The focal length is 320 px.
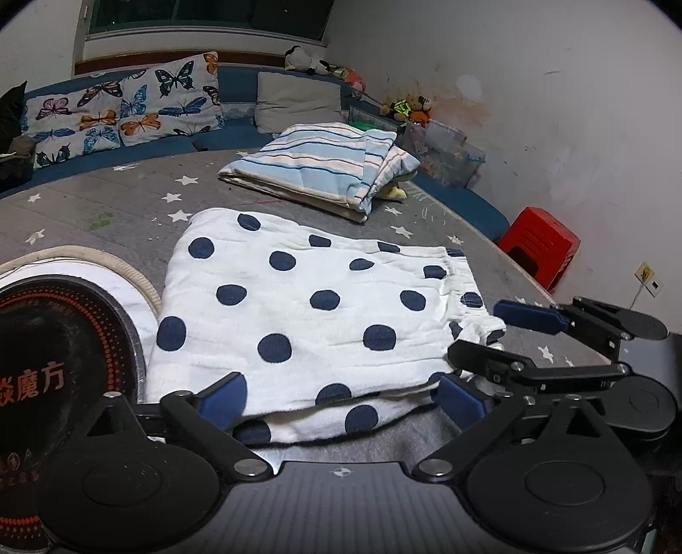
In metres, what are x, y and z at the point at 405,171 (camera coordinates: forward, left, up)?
(0.426, -0.089, 0.183)

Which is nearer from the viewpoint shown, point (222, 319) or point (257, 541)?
point (257, 541)

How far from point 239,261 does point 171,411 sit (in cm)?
15.5

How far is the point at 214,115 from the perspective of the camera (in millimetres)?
1411

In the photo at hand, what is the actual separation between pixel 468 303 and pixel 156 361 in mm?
218

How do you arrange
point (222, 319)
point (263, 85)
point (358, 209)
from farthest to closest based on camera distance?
point (263, 85) → point (358, 209) → point (222, 319)

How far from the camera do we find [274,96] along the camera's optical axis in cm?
157.6

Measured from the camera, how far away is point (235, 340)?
0.560 ft

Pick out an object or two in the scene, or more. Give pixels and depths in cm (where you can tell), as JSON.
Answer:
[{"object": "grey star-print table", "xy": [107, 200], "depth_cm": 28.0}, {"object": "round black cooktop", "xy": [51, 362]}, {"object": "folded blue-striped blanket", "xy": [316, 166], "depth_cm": 36.7}, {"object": "red stool", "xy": [541, 247], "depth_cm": 115.7}]

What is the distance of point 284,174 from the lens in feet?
1.190

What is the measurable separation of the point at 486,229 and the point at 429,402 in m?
1.315

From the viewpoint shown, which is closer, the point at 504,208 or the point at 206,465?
the point at 206,465

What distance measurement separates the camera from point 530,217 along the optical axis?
116.4 cm

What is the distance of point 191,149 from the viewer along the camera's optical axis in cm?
119.2

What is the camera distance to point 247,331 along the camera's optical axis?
178mm

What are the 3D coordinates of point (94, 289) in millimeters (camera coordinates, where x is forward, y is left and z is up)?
(200, 204, 8)

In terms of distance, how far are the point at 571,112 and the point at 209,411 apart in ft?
5.905

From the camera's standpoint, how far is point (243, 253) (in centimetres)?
22.7
